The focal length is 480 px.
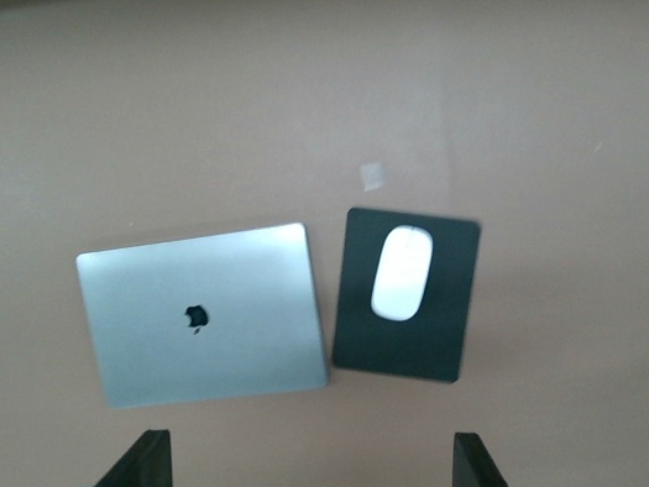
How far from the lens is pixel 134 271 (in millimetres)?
611

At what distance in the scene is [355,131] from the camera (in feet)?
1.88

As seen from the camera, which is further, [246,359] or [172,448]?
[172,448]

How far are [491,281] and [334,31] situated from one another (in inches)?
13.73

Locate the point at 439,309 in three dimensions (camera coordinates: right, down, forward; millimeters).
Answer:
(142, 82, 585)

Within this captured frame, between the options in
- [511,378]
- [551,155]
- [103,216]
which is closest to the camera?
[551,155]

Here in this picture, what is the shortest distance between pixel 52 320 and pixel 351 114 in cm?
48.0

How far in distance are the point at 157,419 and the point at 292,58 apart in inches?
19.64

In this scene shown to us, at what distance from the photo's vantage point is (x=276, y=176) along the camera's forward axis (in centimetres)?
59.1

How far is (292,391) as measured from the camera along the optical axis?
608 millimetres

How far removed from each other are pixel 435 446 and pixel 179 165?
485 mm

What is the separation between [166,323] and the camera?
61.3 cm

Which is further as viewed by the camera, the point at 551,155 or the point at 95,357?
the point at 95,357

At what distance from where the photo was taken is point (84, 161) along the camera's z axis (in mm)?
619

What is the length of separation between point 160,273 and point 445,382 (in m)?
0.39

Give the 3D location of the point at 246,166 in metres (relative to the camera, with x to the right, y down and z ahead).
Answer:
(-0.095, -0.094, 0.594)

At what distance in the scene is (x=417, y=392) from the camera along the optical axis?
0.60 m

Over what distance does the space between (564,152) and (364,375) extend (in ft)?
1.19

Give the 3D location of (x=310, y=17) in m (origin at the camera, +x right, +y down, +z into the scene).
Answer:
(-0.015, -0.261, 0.565)

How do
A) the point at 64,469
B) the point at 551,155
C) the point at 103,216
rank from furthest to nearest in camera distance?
the point at 64,469 → the point at 103,216 → the point at 551,155

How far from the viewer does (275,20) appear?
22.44 inches

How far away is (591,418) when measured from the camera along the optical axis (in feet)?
1.89
